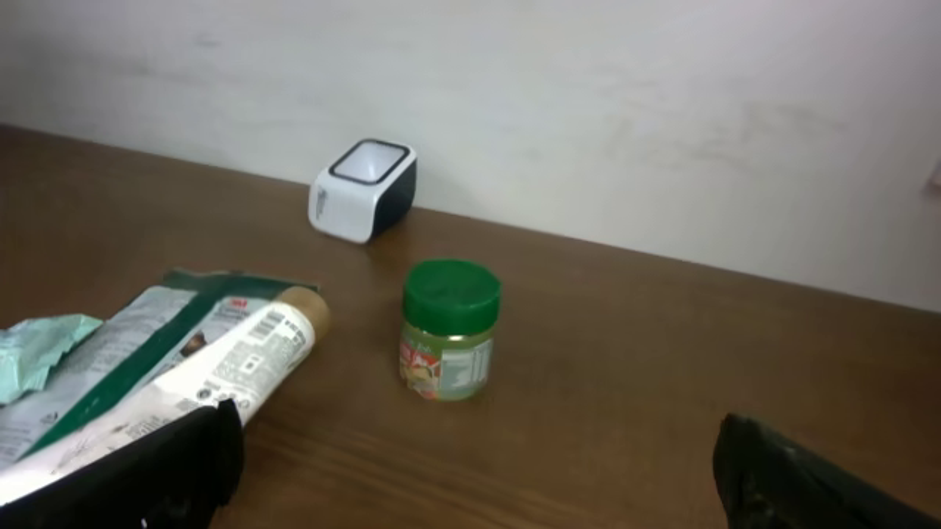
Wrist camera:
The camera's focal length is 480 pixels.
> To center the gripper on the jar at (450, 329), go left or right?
left
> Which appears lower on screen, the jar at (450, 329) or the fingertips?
the fingertips
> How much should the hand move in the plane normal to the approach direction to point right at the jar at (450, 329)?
left 11 mm, then down 95 mm
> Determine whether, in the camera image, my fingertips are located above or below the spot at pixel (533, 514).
above
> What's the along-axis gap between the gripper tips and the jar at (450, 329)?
189 mm
